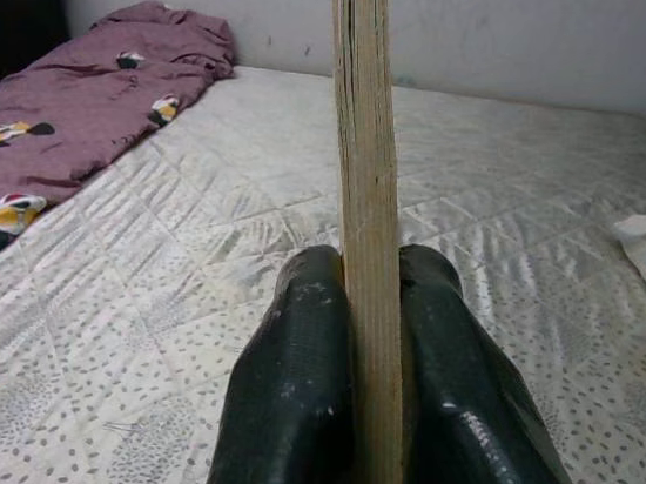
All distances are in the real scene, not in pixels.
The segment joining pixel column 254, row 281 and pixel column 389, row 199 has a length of 23.5 inches.
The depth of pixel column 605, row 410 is 20.4 inches.
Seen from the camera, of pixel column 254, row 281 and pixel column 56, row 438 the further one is pixel column 254, row 281.
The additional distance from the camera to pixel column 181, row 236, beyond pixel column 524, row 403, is 26.5 inches.
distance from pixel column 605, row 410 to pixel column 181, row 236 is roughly 23.7 inches
